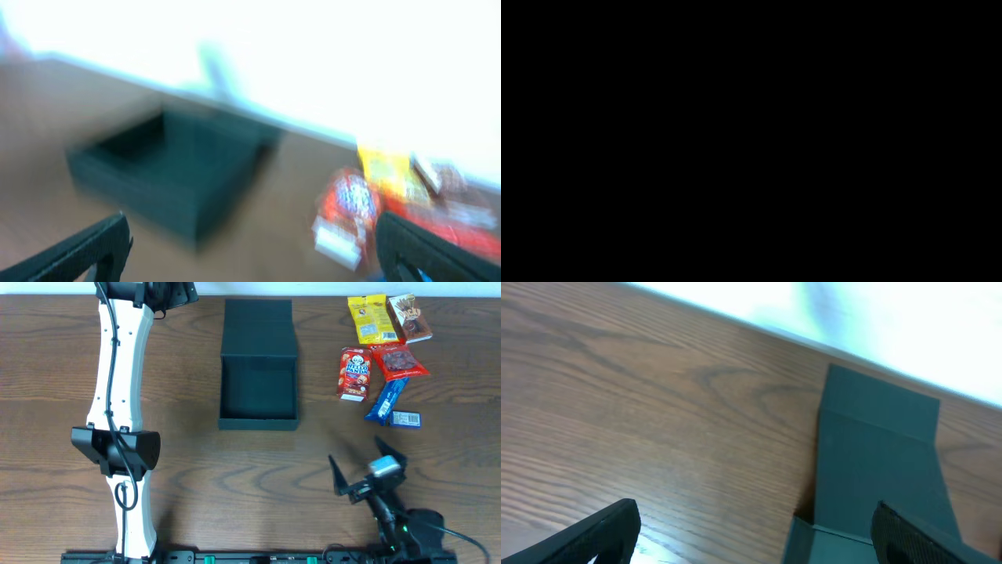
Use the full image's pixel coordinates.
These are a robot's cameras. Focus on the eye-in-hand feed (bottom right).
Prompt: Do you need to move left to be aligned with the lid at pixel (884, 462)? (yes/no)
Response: no

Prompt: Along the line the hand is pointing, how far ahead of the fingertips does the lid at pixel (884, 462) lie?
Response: 23.1 centimetres

